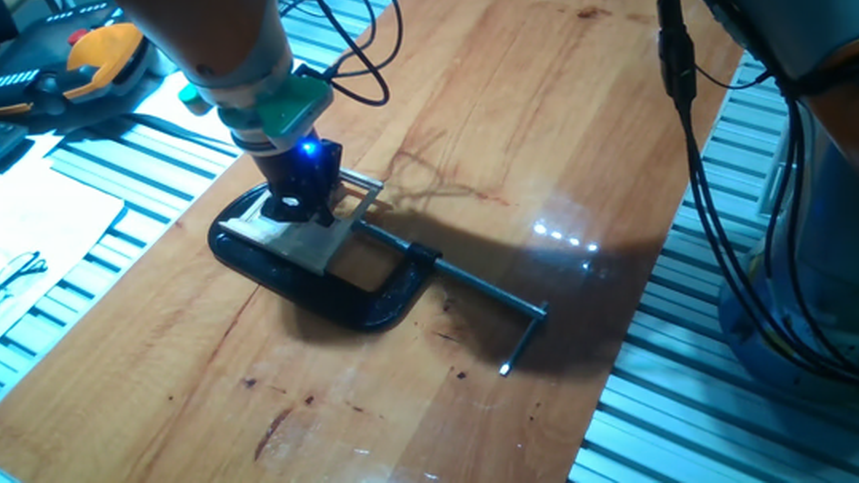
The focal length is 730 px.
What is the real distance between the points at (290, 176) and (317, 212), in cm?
9.6
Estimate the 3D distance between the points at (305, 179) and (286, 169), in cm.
4.4
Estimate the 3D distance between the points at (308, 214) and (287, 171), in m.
0.092
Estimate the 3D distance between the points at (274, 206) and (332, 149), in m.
0.101
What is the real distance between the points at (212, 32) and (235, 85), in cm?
7.0
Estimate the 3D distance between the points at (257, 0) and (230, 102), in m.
0.115
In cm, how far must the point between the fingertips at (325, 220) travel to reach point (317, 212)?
4.2
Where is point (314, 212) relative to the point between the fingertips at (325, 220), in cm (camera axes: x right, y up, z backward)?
-0.3, 1.1, 4.6
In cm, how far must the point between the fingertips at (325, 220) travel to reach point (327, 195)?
4.9
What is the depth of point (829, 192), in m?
0.669
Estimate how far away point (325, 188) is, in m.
0.887
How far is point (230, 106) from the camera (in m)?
0.708
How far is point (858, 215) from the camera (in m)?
0.655
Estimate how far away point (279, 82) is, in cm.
71.4
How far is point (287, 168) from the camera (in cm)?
79.2
